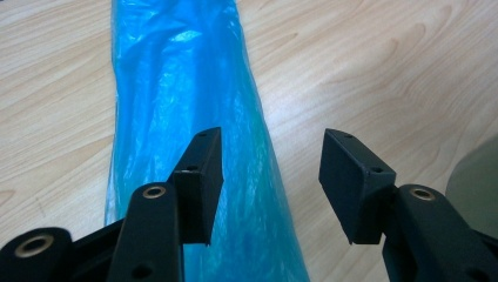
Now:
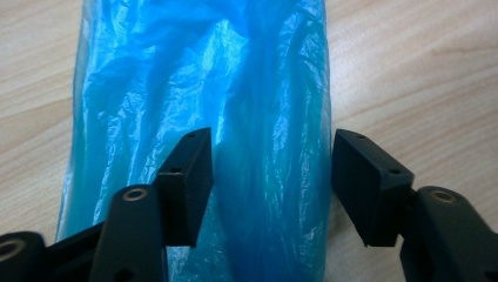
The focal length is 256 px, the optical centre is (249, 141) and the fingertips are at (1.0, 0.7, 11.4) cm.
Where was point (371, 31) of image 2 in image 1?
[283, 77]
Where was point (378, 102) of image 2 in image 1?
[292, 117]
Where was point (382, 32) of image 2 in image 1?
[289, 77]
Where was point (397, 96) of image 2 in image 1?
[303, 111]
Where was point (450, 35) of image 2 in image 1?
[330, 74]
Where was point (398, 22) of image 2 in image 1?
[298, 70]
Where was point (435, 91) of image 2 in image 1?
[324, 106]
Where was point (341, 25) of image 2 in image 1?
[263, 77]
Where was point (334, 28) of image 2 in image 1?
[259, 78]
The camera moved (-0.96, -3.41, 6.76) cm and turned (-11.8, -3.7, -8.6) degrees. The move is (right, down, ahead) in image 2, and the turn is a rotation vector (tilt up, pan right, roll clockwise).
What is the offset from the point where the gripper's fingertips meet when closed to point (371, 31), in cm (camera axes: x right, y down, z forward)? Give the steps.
Same point in image 1: (283, 77)
Lens distortion: small
Corrected for the turn = (283, 77) rotated by (11.8, 3.7, 8.6) degrees = (317, 24)
Shift in x = 317 - 371 = -54 px
Pixels from centre = 317 - 249 = 68 px
Depth = (focal length * move right - pixels from centre * move ahead) / shift = (256 * (-0.96) - 68 * 6.76) / (-54) = (-245.76 - 459.68) / (-54) = -705.44 / (-54) = 13.1 cm
Right of the camera = (x - centre x) * depth / focal length = (371 - 249) * 13.1 / 256 = 6.2 cm
Down from the camera = (y - centre y) * depth / focal length = (31 - 141) * 13.1 / 256 = -5.6 cm
From the fingertips = (right, down, depth) - fingertips = (6.2, -5.6, 13.1) - (1.0, 0.7, 11.4) = (5.2, -6.3, 1.7) cm
Between the fingers? no
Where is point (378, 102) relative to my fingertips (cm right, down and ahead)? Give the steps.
Same point in image 1: (292, 117)
Lens distortion: small
Corrected for the turn = (292, 117) rotated by (11.8, 3.7, 8.6) degrees = (319, 70)
Shift in x = 319 - 378 = -59 px
Pixels from centre = 319 - 249 = 70 px
Depth = (focal length * move right - pixels from centre * move ahead) / shift = (256 * (-0.96) - 70 * 6.76) / (-59) = (-245.76 - 473.2) / (-59) = -718.96 / (-59) = 12.2 cm
Right of the camera = (x - centre x) * depth / focal length = (378 - 249) * 12.2 / 256 = 6.1 cm
Down from the camera = (y - centre y) * depth / focal length = (102 - 141) * 12.2 / 256 = -1.9 cm
From the fingertips = (right, down, depth) - fingertips = (6.1, -1.9, 12.2) - (1.0, 0.7, 11.4) = (5.1, -2.6, 0.8) cm
Between the fingers? no
